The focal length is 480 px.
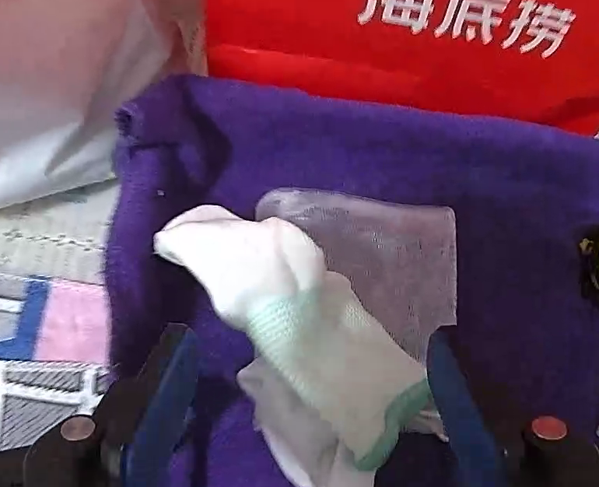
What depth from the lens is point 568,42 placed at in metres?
0.179

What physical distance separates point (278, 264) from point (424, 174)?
0.362ft

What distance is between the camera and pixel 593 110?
218mm

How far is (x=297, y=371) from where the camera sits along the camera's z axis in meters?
0.137

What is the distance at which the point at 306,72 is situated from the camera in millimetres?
209

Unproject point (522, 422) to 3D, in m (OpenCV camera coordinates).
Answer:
(0.040, 0.033, 0.076)

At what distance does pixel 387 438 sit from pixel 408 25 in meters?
0.158

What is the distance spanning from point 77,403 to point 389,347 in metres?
0.123

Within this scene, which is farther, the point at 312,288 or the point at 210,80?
the point at 210,80

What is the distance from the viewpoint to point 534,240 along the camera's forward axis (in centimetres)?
22.3

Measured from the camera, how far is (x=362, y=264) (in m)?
0.202

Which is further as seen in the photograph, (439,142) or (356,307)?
(439,142)

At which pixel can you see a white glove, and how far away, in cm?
(313, 334), 14.3 cm

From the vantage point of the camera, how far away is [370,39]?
19.1 centimetres

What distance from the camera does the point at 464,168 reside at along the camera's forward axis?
0.225 metres

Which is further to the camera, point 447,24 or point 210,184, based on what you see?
point 210,184

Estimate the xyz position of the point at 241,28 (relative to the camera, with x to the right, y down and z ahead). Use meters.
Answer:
(-0.026, -0.093, 0.191)

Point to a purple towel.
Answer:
(516,171)

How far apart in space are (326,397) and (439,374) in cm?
3.9
